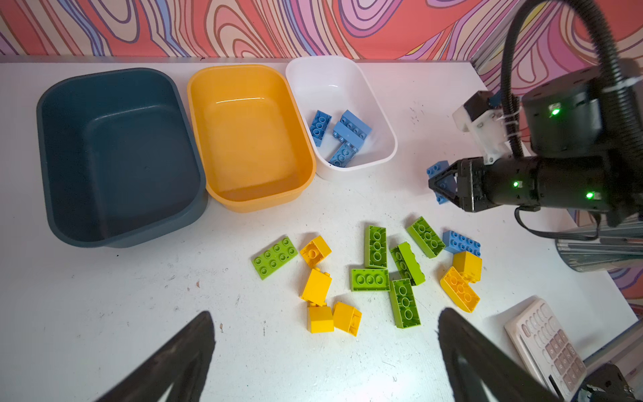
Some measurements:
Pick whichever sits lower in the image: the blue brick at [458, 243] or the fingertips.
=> In the image, the fingertips appear lower than the blue brick at [458, 243].
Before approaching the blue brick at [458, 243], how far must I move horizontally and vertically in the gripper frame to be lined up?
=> In the gripper's frame, pointing the fingers straight at the blue brick at [458, 243] calls for a shift of 10.0 in right and 6.7 in down.
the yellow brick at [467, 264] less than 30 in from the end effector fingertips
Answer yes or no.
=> yes
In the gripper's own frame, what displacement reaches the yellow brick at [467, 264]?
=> The gripper should go 9.9 in right, 7.2 in down and 9.2 in forward.
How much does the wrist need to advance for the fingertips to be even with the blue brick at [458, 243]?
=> 10.6 in in the pointing direction.
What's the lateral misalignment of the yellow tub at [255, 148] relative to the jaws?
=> For the yellow tub: 4.7 in left.
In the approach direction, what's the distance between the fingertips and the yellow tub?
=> The yellow tub is 13.6 in ahead.
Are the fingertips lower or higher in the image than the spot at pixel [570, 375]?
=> In the image, the fingertips appear higher than the spot at pixel [570, 375].
